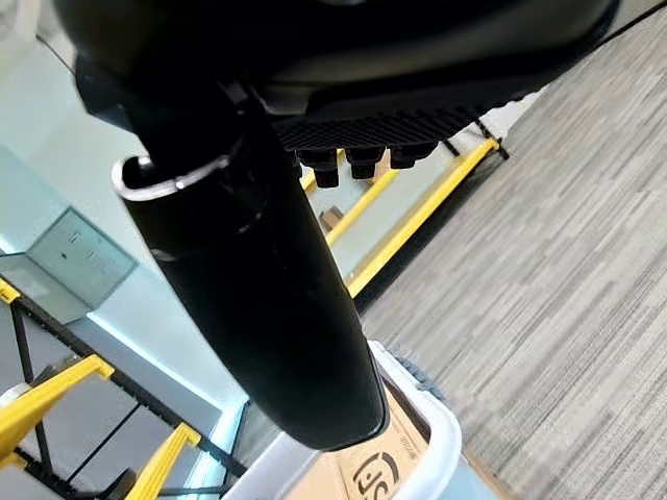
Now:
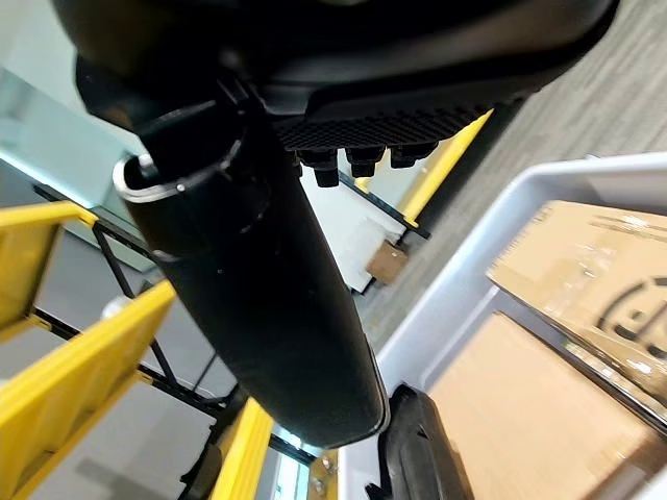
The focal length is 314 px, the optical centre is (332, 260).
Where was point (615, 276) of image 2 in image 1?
[372, 442]
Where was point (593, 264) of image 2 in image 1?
hidden
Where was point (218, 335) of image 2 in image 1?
on the gripper
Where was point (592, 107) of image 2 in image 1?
[468, 252]
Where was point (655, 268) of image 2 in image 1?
[386, 443]
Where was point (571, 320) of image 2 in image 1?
[345, 470]
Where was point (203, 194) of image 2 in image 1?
on the gripper
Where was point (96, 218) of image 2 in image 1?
[16, 294]
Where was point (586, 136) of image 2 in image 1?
[460, 275]
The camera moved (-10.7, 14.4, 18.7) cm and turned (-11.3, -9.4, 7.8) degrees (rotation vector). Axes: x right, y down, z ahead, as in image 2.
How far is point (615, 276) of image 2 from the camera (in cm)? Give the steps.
Same point in image 1: (372, 442)
Lens distortion: small
Corrected for the turn = (372, 442) rotated by (11.3, 9.4, -7.8) degrees = (440, 362)
Disparity in x = 440 - 615 = -175 px
Pixels from centre = 440 - 332 = 108 px
Depth = (focal length * move right - pixels from centre * move ahead) / disparity = (314 * (-10.7) - 108 * 18.7) / (-175) = (-3359.8 - 2019.6) / (-175) = -5379.4 / (-175) = 30.7 cm
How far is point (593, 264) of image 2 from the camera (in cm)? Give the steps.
Same point in image 1: hidden, so can't triangulate
Estimated depth: about 33.2 cm
